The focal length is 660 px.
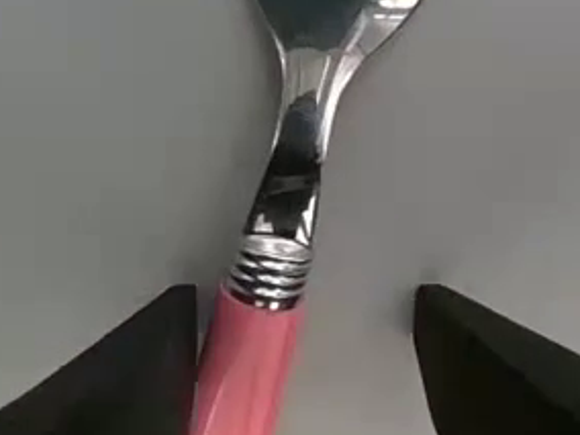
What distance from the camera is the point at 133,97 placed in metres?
0.09

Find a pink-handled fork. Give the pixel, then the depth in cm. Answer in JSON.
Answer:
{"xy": [274, 231], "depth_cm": 9.2}

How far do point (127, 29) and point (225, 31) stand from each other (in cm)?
1.3

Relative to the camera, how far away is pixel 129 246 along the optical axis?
98mm

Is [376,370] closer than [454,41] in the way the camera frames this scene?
No

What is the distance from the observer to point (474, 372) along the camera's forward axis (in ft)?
0.29

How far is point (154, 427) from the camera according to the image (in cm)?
7.4

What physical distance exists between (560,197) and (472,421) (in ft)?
0.11

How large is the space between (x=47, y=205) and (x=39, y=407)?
38 millimetres

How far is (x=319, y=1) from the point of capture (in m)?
0.08

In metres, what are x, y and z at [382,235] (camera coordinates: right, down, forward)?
(0.013, 0.003, 0.098)

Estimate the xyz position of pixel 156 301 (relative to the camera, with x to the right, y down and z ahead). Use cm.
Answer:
(-2.0, 1.2, 9.7)

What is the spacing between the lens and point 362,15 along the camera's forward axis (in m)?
0.08

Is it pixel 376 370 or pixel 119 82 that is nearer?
pixel 119 82

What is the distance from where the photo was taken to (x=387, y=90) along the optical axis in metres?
0.09

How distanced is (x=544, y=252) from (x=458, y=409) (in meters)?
0.03

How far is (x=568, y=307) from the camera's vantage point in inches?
4.07
